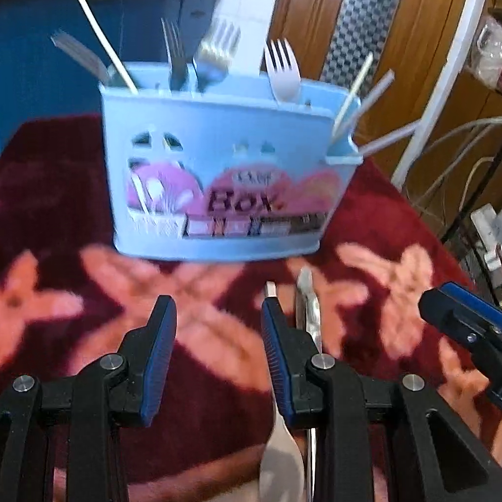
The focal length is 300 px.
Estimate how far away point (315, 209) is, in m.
0.240
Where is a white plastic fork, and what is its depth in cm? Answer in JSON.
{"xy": [281, 66], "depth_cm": 21.1}
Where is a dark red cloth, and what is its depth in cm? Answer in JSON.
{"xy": [27, 214], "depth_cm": 25.1}
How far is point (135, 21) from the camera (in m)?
0.754
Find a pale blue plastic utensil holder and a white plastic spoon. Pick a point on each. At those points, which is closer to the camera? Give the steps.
Pale blue plastic utensil holder: pixel (220, 165), depth ≈ 18.8 cm
White plastic spoon: pixel (281, 467), depth ≈ 13.4 cm
Compare the depths: 13.4 < 18.8
Closer to the camera: white plastic spoon
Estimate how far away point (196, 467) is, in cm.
13.1
